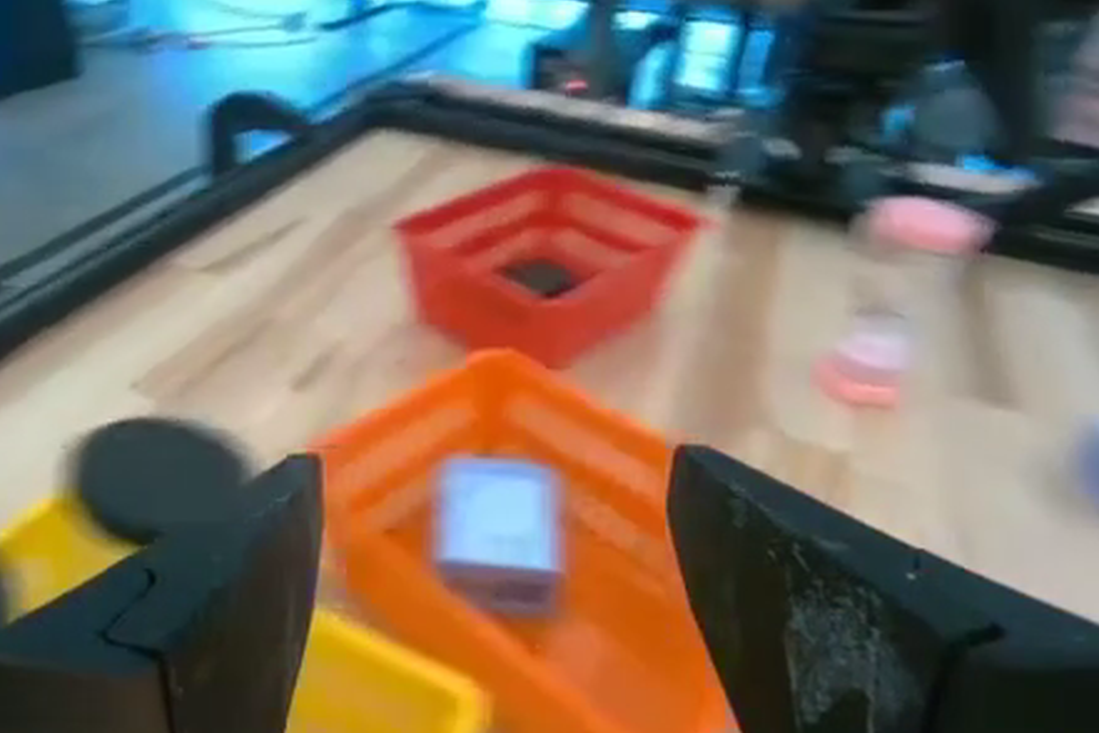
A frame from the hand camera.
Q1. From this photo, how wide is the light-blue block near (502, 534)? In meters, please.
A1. 0.045 meters.

